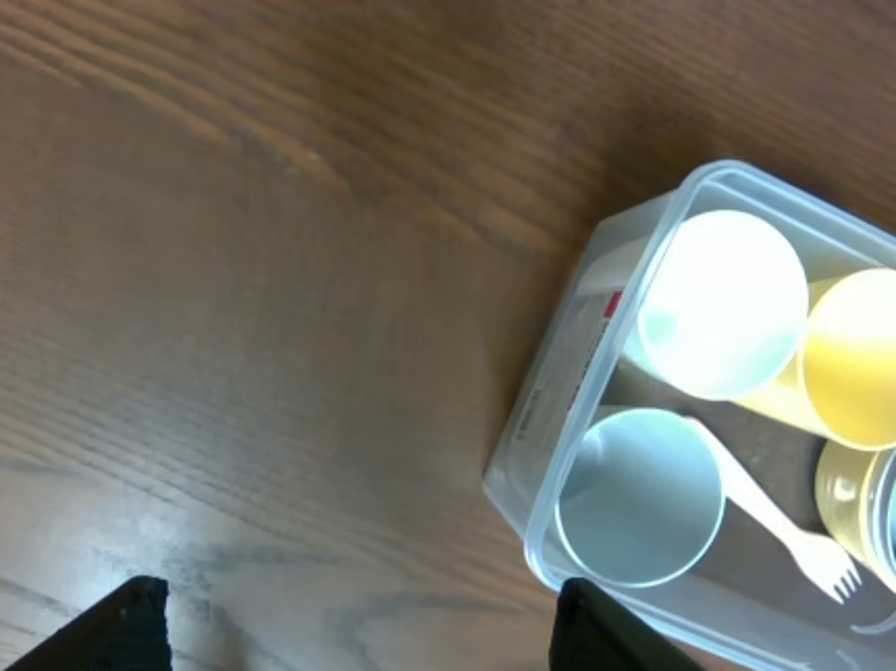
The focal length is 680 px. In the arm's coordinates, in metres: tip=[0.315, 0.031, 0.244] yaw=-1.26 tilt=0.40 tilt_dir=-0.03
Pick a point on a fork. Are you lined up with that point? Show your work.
Fork: at (818, 553)
Spot straight below the gripper: (278, 401)
Error right in the image: about 0.307 m
Error up in the image: about -0.089 m
Image right, in the arm's axes = (cos(yaw), sin(yaw)) = (cos(-1.26), sin(-1.26)) = (0.306, -0.952)
Image up, in the arm's axes = (-sin(yaw), cos(yaw)) = (0.952, 0.306)
Move = error right * image right + error up * image up = 0.307 * (0.306, -0.952) + (-0.089) * (0.952, 0.306) = (0.009, -0.319) m
New position = tip + move = (0.315, 0.031) + (0.009, -0.319) = (0.324, -0.288) m
Length of the move = sqrt(0.009^2 + (-0.319)^2) = 0.319 m
Lined up (within 0.02 m)? 0.319 >= 0.02, so no
